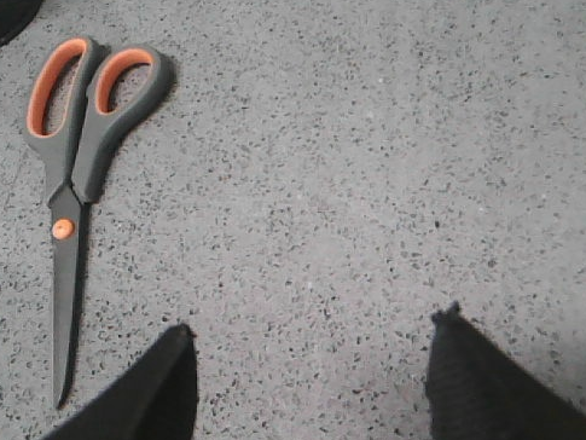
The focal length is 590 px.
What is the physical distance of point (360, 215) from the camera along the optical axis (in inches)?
10.20

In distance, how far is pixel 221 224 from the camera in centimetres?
27.5

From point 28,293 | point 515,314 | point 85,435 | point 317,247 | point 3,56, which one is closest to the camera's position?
point 85,435

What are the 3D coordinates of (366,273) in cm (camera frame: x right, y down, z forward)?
(3.1, 2.2, 24.6)

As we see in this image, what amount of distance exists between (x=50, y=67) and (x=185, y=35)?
0.077m

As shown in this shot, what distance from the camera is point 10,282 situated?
28.9 centimetres

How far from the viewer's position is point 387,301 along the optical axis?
0.238 meters

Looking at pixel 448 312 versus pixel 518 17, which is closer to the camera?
pixel 448 312

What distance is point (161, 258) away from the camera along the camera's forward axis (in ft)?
0.901

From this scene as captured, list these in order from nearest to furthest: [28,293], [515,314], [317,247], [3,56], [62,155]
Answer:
1. [515,314]
2. [317,247]
3. [28,293]
4. [62,155]
5. [3,56]

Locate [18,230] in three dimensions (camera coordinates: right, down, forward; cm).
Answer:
(-13.6, 0.5, 30.3)

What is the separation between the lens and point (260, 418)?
23.0cm

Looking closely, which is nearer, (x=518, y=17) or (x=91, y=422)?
(x=91, y=422)

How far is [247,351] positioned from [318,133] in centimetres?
10.9

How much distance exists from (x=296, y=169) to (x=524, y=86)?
4.43 inches

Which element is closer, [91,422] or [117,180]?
[91,422]

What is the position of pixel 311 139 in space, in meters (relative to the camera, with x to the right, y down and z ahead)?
(0.009, -0.039, 0.285)

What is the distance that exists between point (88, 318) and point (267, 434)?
9.9 cm

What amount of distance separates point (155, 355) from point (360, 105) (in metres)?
0.211

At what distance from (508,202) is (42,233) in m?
0.220

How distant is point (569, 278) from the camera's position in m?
0.225

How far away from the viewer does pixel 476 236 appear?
0.793ft

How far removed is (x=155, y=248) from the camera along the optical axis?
0.912ft
